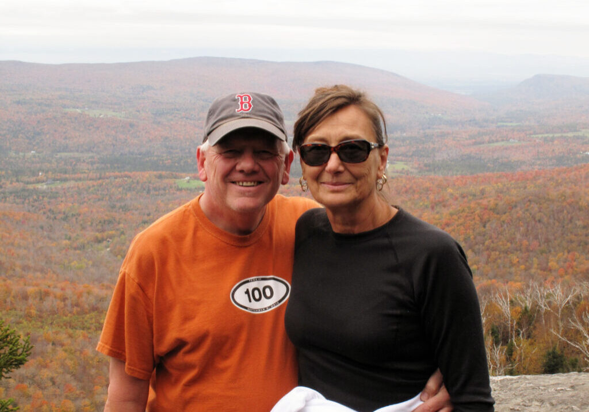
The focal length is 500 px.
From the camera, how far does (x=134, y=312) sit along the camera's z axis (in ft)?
9.13

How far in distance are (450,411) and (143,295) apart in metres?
1.74

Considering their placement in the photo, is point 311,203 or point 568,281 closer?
point 311,203

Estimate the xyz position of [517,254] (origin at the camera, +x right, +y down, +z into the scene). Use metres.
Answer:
(26.84, 5.78, 60.19)

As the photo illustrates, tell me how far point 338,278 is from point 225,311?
26.6 inches

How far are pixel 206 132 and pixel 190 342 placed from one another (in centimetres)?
124

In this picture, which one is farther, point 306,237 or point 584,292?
point 584,292

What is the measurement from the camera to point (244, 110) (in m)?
2.88

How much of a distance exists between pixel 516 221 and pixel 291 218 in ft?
233

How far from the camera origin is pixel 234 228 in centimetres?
302

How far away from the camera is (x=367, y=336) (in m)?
2.54

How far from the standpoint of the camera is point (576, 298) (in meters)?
38.2

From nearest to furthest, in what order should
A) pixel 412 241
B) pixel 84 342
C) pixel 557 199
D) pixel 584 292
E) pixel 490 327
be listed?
pixel 412 241, pixel 490 327, pixel 584 292, pixel 84 342, pixel 557 199

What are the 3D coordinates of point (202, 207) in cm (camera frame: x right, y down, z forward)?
(-57, 1, 307)

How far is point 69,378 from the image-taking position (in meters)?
44.5

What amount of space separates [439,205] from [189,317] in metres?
77.0

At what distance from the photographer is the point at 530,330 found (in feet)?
113

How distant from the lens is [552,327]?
32.6 m

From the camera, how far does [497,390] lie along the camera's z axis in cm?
771

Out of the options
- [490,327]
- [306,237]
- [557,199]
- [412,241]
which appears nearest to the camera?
[412,241]

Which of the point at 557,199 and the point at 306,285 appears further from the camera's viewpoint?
the point at 557,199

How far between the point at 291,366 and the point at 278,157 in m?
1.26

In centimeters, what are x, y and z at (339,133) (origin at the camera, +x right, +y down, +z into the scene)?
(24, -39, 270)
